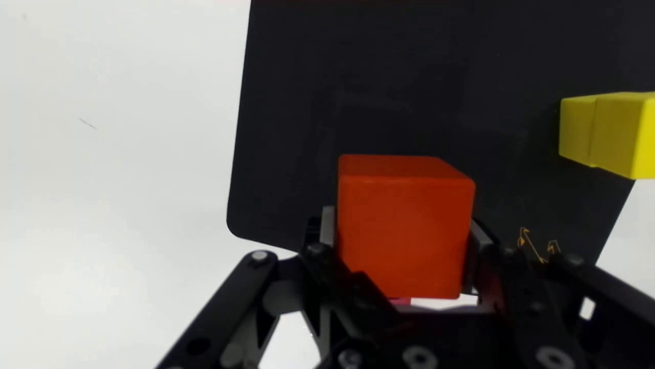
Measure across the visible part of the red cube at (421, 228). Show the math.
Physical span ≈ 5.3 cm
Endpoints: (336, 225), (469, 230)
Span in pixels = √((469 - 336)² + (230 - 225)²) = 133 px
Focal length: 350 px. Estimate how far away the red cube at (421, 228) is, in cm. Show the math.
Distance = focal length × physical span / span in pixels = 350 × 5.3 / 133 = 13.9 cm
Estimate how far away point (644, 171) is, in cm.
22.2
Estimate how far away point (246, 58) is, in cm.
33.2
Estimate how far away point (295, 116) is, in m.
0.340
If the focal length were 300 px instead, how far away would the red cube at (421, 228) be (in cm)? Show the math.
Distance = focal length × physical span / span in pixels = 300 × 5.3 / 133 = 12.0 cm
